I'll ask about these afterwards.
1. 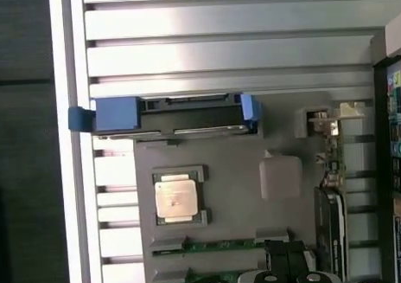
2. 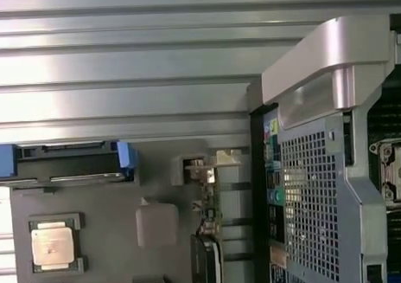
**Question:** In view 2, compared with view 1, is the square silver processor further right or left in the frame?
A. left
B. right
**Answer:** A

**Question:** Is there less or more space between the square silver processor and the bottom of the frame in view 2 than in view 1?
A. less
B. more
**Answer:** A

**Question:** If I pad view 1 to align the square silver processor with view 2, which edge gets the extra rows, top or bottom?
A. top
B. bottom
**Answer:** A

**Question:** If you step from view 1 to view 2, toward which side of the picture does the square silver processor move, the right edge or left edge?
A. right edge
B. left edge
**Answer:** B

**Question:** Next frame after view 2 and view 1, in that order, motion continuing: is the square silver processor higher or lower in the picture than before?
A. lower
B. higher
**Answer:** B

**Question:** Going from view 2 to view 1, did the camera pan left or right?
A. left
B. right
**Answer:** A

